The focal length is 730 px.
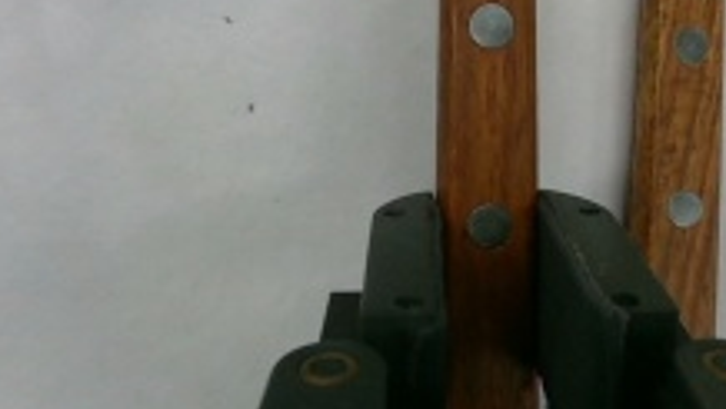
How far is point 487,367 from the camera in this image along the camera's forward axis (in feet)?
0.288

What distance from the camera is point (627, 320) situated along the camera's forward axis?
66 mm

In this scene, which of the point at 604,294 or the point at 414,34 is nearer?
the point at 604,294

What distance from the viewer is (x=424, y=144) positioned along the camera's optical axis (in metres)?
0.126

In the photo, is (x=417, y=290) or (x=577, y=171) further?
(x=577, y=171)

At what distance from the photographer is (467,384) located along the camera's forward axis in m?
0.088

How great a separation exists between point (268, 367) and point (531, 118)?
6.8 centimetres

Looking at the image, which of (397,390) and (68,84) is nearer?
(397,390)

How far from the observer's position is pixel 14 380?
12.9 centimetres

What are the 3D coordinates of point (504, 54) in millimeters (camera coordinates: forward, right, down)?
(84, 17, -18)

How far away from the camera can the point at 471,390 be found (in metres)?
0.088

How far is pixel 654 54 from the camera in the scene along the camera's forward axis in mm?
117

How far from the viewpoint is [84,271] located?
0.420ft

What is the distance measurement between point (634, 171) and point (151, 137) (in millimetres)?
83

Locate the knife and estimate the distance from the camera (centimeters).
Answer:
(487,118), 8.5 centimeters

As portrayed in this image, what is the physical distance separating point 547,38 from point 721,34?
29 millimetres

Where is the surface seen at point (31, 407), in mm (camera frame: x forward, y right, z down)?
(129, -56, 35)
